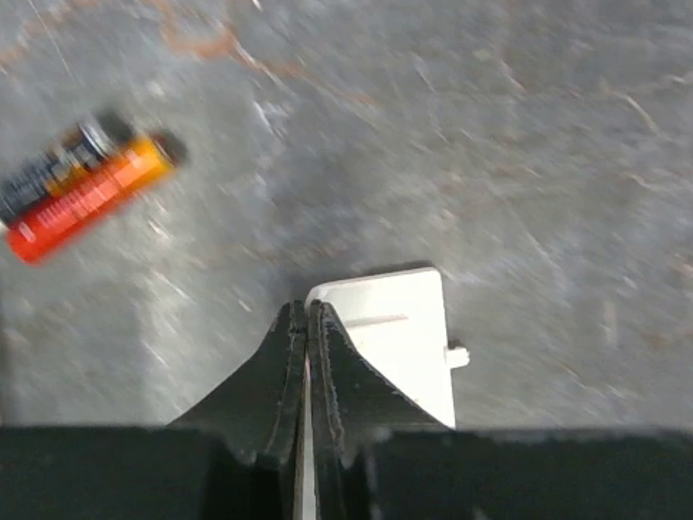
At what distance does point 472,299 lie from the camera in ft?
0.522

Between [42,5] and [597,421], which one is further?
[597,421]

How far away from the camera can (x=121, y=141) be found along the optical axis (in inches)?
5.61

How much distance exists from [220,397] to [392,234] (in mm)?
75

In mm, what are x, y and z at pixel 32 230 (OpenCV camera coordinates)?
(-72, -7, 138)

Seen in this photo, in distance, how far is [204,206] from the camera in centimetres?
14.8

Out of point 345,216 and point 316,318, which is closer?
point 316,318

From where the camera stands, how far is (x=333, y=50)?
5.52 inches

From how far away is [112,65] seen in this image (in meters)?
0.138

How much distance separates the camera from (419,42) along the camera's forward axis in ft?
0.462

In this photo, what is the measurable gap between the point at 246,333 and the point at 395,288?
0.130 ft

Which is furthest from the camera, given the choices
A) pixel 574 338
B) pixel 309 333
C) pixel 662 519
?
pixel 574 338

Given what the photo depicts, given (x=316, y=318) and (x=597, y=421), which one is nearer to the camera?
(x=316, y=318)

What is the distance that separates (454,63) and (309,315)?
66 millimetres

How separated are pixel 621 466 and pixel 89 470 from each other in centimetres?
2.8

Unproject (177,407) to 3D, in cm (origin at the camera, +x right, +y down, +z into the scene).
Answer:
(-4.5, 3.9, 16.3)

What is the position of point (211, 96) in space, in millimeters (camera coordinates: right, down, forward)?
(-31, -38, 141)

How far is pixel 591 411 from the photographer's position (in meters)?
0.170

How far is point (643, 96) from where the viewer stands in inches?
5.81

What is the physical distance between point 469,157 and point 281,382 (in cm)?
8.0

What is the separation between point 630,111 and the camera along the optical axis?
148 mm

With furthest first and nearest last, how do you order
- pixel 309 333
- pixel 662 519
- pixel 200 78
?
pixel 200 78 → pixel 309 333 → pixel 662 519
